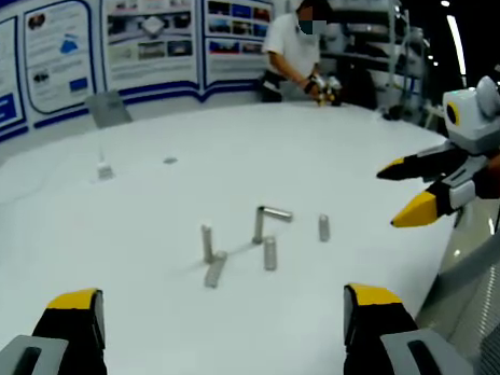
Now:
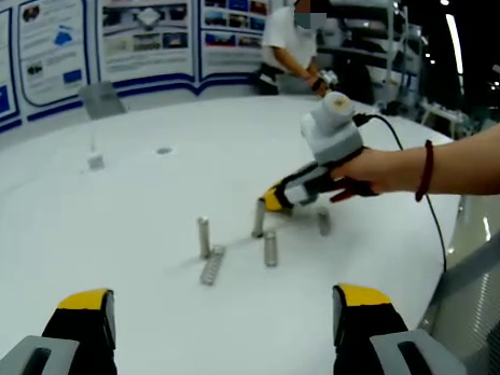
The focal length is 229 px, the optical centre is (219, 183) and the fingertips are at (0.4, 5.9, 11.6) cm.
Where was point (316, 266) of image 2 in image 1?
[315, 269]
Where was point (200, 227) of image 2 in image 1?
[204, 234]
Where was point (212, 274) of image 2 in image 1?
[215, 277]
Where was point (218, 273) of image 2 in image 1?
[221, 276]
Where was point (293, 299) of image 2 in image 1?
[291, 299]
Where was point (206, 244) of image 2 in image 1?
[209, 249]
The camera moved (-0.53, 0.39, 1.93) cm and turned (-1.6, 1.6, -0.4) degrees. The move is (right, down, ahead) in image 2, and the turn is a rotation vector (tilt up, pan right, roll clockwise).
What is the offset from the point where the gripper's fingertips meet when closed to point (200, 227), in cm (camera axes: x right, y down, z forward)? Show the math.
In image 1: (204, 234)
Lens distortion: small
Without the rotation = (204, 234) rotated by (1.6, -1.6, 0.4) degrees = (197, 227)
Parallax in x = 197 − 200 = -3 px, too small to triangulate
Depth by eye ≈ 24.3 cm
Right of the camera ≈ -1.9 cm
Down from the camera ≈ 4.8 cm
From the fingertips = (right, down, depth) − fingertips = (-1.9, 4.8, 24.3) − (0.4, 5.9, 11.6) = (-2.3, -1.1, 12.7) cm
Between the fingers? no
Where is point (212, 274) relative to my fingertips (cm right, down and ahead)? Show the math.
In image 1: (215, 277)
Lens distortion: small
Without the rotation = (215, 277) rotated by (1.6, -1.6, 0.4) degrees = (208, 270)
Parallax in x = 208 − 212 = -4 px, too small to triangulate
Depth by eye ≈ 24.5 cm
Right of the camera ≈ -0.7 cm
Down from the camera ≈ 10.3 cm
From the fingertips = (right, down, depth) − fingertips = (-0.7, 10.3, 24.5) − (0.4, 5.9, 11.6) = (-1.1, 4.4, 12.9) cm
Between the fingers? no
